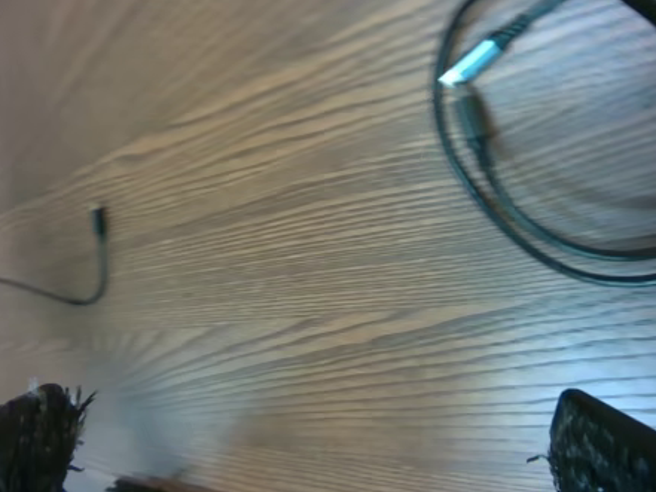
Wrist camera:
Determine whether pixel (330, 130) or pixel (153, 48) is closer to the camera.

Weighing pixel (330, 130) against pixel (153, 48) for camera distance, the nearer is pixel (330, 130).

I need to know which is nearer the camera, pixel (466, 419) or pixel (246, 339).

In the comparison between pixel (466, 419) and pixel (246, 339), the closer to the camera is pixel (466, 419).

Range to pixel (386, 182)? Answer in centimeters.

The z-distance from the camera to pixel (386, 182) is 27.3 cm.

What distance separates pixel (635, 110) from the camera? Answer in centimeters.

The camera is separated from pixel (635, 110) by 20.0 cm.

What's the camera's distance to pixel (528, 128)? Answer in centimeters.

From the viewpoint of this photo, pixel (528, 128) is 22.4 cm away.

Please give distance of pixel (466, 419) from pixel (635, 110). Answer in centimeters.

The straight-line distance between pixel (466, 419) and pixel (635, 110) is 19.7 cm.

